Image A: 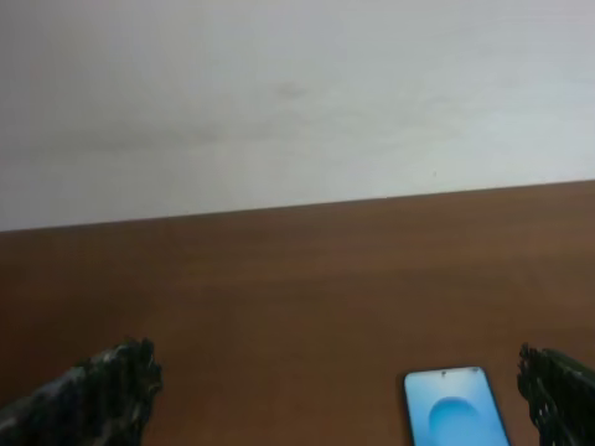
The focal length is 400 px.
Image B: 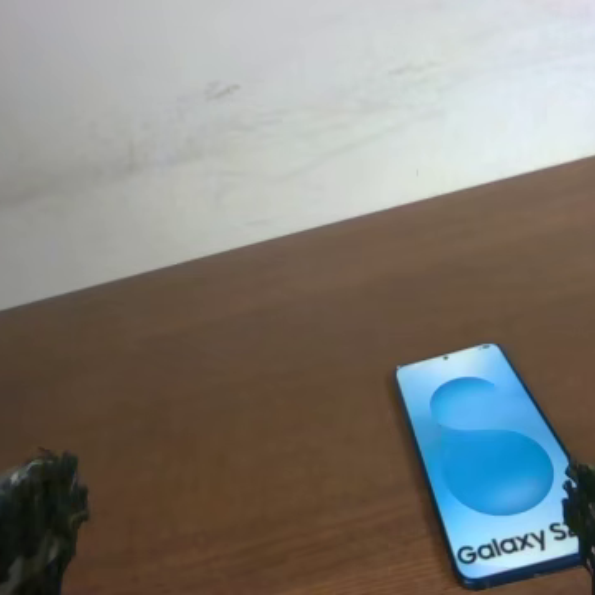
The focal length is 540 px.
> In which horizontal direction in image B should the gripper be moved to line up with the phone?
right
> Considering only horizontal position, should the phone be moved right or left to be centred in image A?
left
